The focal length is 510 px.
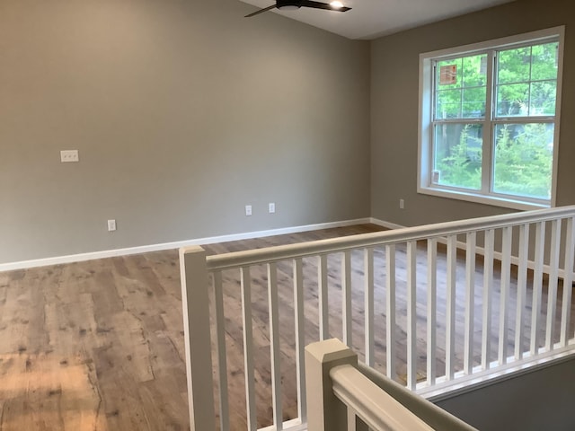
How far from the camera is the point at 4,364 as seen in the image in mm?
3193

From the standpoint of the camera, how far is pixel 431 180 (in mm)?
6020

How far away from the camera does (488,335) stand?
272 cm

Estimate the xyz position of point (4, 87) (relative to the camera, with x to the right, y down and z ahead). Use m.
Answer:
(-2.74, -1.24, 4.97)

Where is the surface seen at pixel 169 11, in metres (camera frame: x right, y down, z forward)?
(-1.27, -2.20, 5.51)

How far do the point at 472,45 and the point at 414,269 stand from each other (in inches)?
136

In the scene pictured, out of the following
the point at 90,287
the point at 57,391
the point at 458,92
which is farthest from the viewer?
the point at 458,92

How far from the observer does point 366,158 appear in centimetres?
688

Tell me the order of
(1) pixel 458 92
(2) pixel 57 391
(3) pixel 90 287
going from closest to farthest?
(2) pixel 57 391 → (3) pixel 90 287 → (1) pixel 458 92

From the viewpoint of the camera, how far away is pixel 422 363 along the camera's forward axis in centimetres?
305

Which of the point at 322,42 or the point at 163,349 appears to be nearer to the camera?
the point at 163,349

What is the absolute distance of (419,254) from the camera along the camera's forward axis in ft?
17.5

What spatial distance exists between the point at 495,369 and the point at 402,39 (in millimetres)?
4376

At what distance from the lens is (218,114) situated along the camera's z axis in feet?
19.4

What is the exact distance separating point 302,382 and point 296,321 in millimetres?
284

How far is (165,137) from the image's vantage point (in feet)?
18.7

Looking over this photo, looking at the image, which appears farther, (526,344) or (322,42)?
(322,42)

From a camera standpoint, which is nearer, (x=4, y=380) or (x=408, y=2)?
(x=4, y=380)

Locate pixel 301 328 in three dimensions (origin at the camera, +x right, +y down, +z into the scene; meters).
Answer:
(0.06, 0.49, 2.24)

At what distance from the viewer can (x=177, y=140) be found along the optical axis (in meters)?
5.76

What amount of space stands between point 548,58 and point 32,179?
5016mm

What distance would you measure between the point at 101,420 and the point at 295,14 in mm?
4903

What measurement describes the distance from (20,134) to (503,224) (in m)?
4.57
